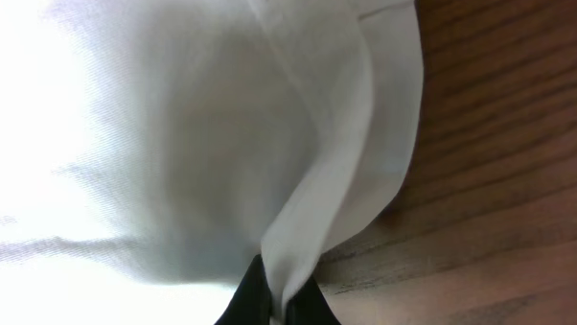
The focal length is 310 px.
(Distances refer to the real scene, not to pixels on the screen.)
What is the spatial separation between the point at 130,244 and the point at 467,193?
104 mm

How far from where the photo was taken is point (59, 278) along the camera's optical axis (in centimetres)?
10.1

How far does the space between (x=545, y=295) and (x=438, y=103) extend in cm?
7.1

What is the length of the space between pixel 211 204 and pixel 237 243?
0.01 metres

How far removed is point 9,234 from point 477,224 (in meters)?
0.15

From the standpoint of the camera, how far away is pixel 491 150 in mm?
88

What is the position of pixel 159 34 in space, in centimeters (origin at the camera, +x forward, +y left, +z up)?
(8.2, 3.5, 3.4)

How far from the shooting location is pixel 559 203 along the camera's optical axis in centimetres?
9.1

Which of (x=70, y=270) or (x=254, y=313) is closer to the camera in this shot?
(x=254, y=313)

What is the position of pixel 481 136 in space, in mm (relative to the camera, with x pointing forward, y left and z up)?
(88, -54, 7)

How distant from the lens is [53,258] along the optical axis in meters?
0.10

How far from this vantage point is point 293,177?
0.302 ft

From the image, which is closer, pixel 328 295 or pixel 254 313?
pixel 254 313

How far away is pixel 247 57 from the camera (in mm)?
83

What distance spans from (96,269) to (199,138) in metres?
0.06

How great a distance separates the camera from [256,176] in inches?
3.63

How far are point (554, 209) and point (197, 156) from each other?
10.5cm

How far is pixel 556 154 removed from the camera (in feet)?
0.29

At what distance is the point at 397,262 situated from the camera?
97 mm

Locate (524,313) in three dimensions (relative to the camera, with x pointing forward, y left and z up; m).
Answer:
(0.100, -0.075, -0.048)
